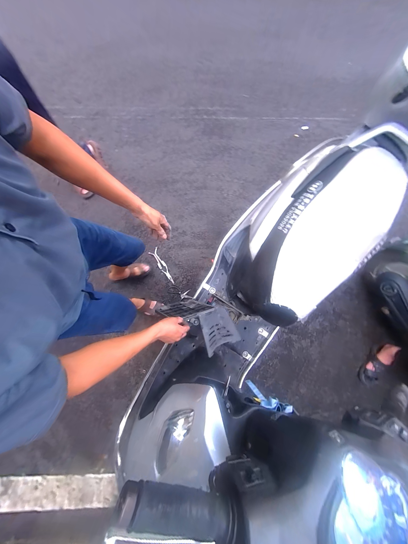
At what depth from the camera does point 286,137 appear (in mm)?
1539

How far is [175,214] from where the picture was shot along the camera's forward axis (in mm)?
1419

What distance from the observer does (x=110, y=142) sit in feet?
5.231

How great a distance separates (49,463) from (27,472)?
126 millimetres

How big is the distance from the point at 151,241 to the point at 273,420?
1.230 m

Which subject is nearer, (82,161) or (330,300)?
(82,161)

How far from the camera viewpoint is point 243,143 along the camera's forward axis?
1.545 metres

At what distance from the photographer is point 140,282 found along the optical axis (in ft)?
4.326

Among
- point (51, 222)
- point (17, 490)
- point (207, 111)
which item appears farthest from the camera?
point (207, 111)

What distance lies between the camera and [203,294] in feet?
3.322

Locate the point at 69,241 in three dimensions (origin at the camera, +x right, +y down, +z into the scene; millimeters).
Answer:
(-257, -58, 359)

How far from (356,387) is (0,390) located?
1620 millimetres

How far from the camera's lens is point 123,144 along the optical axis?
1.593 meters

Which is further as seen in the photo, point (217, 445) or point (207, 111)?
point (207, 111)

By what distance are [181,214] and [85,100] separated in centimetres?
145.9

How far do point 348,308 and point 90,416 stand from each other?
1.789 m

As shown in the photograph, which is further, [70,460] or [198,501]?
[70,460]

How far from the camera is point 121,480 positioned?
24.05 inches

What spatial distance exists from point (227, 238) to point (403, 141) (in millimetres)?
701

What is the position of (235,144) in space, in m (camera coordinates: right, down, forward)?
(0.256, -1.053, 1.549)

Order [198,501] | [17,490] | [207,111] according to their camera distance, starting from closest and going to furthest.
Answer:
[198,501]
[17,490]
[207,111]

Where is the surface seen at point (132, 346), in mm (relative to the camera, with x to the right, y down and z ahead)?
(-182, 192, 483)

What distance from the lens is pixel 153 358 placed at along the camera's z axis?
1206 mm
